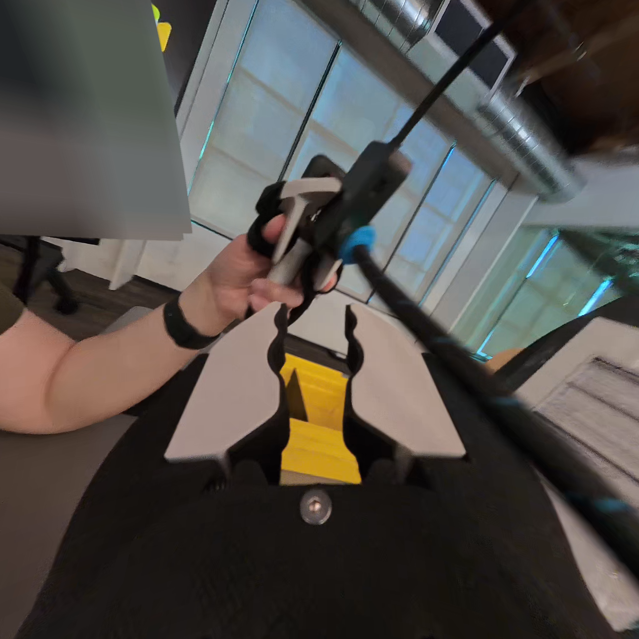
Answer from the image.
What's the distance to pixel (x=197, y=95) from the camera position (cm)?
227.7 cm.
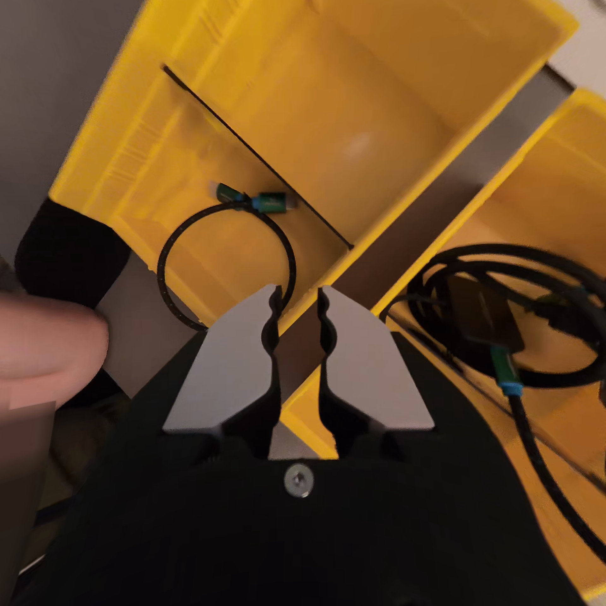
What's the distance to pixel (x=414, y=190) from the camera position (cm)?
14.6 cm.
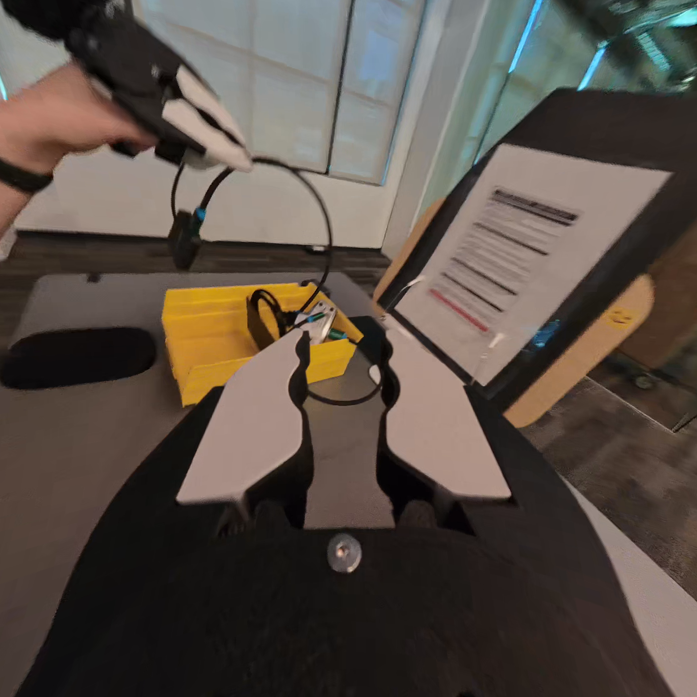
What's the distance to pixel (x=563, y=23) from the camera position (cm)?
334.9 cm.
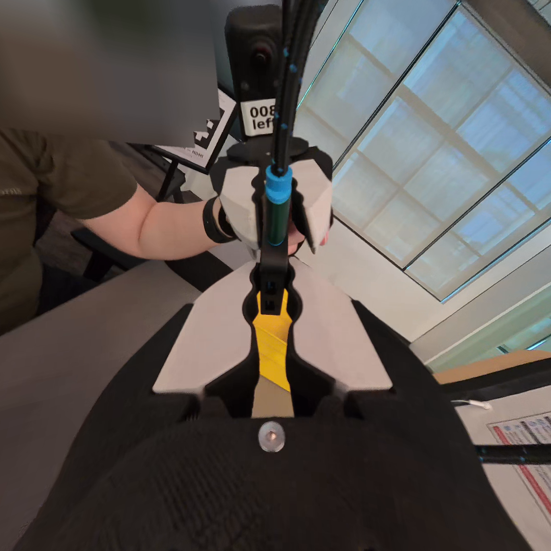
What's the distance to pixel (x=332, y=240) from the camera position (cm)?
298.2 cm.
